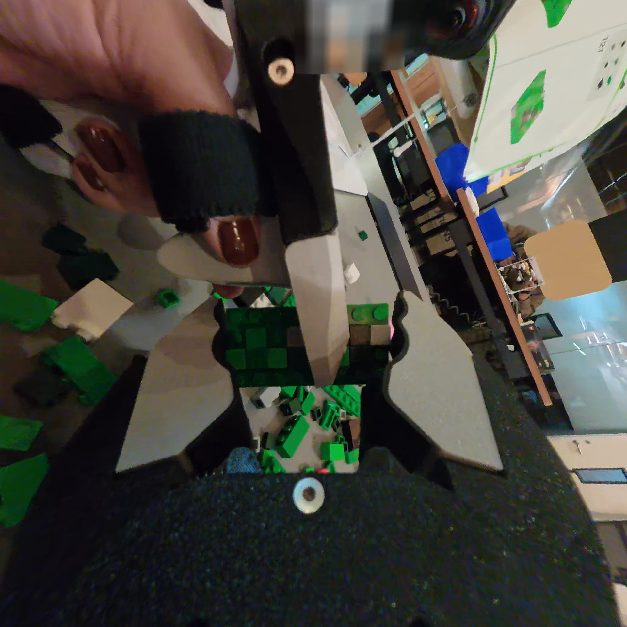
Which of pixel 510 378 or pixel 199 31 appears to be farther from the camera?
pixel 510 378

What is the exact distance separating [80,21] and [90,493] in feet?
0.347

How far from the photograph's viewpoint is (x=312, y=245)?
72 mm

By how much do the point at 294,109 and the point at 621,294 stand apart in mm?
4056

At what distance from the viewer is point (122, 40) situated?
64 mm

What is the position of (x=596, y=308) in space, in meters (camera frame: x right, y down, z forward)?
(2.974, -0.050, 2.761)

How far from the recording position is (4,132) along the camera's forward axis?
0.093m

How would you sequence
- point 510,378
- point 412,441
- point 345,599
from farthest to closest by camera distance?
point 510,378 → point 412,441 → point 345,599

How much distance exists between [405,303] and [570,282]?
1.633 m

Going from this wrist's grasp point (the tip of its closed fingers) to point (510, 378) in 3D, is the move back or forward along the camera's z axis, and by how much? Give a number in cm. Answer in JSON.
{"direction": "forward", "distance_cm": 127.9}

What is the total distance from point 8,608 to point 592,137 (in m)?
4.361

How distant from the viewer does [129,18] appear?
6.3 centimetres

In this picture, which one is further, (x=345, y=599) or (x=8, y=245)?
(x=8, y=245)

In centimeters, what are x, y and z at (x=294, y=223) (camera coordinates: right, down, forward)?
(-0.5, -2.4, 7.0)

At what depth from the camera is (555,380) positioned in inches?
119.46

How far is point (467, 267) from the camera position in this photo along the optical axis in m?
1.471

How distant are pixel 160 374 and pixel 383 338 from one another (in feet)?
0.253

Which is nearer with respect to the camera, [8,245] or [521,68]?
[8,245]

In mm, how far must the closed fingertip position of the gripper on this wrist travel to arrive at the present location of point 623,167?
4198

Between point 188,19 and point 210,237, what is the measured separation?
0.196 ft

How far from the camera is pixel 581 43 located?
25.7 centimetres

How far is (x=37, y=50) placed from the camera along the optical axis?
0.066 metres

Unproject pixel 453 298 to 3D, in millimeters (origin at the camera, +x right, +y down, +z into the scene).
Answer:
(848, -90, 1599)

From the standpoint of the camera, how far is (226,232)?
0.248 feet

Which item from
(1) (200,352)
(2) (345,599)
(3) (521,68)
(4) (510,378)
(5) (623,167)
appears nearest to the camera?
(2) (345,599)

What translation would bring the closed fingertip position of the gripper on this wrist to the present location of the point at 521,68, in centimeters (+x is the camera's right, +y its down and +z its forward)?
(20.2, -22.7, 11.1)

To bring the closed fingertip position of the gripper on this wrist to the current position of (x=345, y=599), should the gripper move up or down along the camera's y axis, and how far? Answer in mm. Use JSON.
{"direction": "down", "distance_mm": 51}
